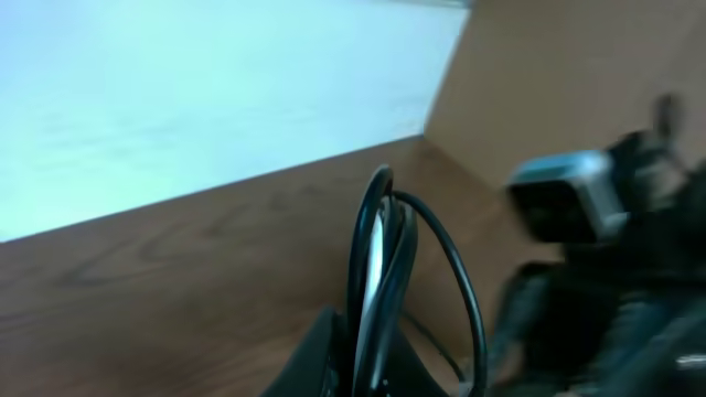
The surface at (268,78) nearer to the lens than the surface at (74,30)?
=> No.
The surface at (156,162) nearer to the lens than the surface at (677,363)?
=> No.
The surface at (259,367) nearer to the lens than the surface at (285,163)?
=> Yes.
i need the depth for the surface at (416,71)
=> About 88.1 cm.
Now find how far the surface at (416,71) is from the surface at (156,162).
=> About 61.8 cm.
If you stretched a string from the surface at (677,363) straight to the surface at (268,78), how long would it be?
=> About 61.4 cm.
